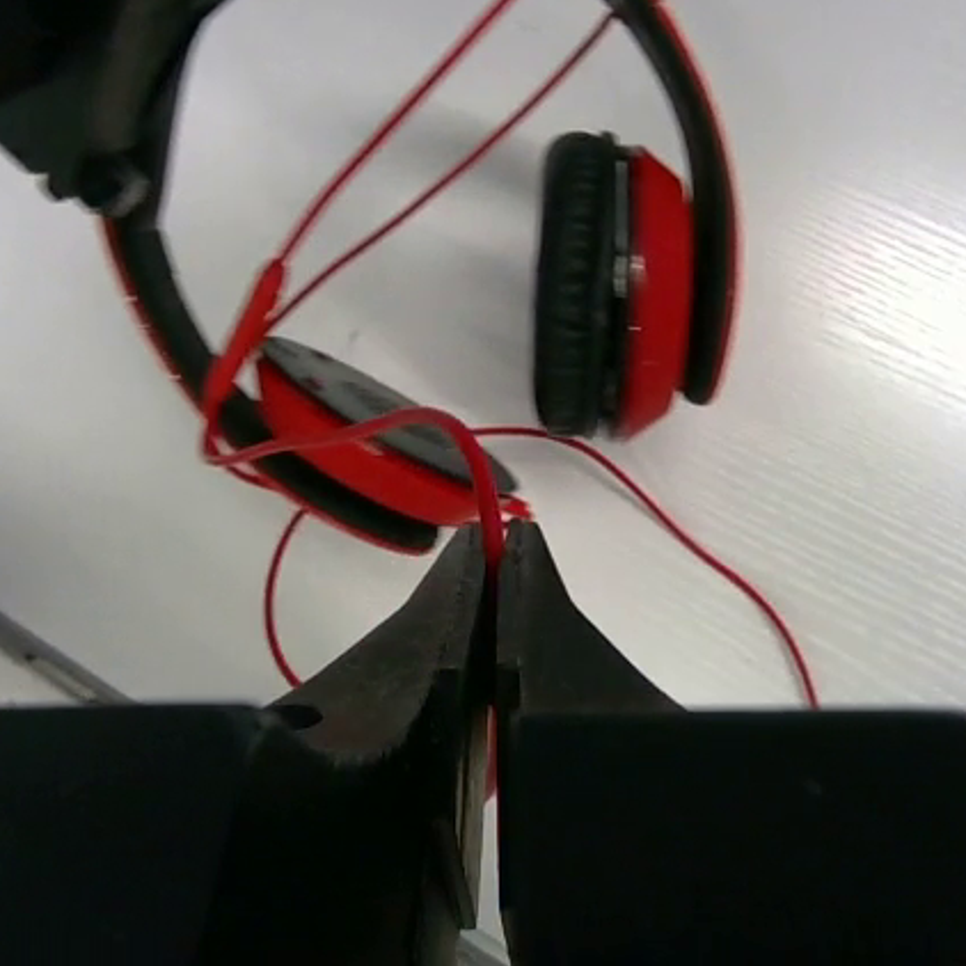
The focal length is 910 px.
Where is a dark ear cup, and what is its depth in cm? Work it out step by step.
Location: (577, 230)
Edge pixels: (571, 436), (581, 134)
Size in pixels = √((581 − 571)² + (436 − 134)²) = 302 px
Real size ≈ 8.3 cm
Depth = focal length × real size ÷ size in pixels = 910 × 8.3 ÷ 302 = 25.0 cm
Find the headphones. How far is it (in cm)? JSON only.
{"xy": [637, 248], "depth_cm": 23.2}
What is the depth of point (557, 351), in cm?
23.6
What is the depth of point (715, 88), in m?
0.355
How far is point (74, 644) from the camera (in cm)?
40.2
